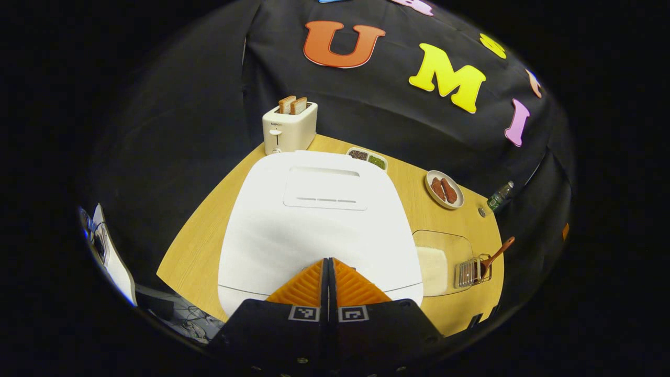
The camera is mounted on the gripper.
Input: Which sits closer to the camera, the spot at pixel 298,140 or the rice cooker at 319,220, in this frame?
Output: the rice cooker at 319,220
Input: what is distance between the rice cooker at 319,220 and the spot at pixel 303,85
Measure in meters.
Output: 0.640 meters
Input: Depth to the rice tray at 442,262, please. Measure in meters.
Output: 0.332 meters
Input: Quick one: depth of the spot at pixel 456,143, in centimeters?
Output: 56.7 centimeters
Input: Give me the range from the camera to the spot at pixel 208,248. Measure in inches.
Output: 10.7 inches
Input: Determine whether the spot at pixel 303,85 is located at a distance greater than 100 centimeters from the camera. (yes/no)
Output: no
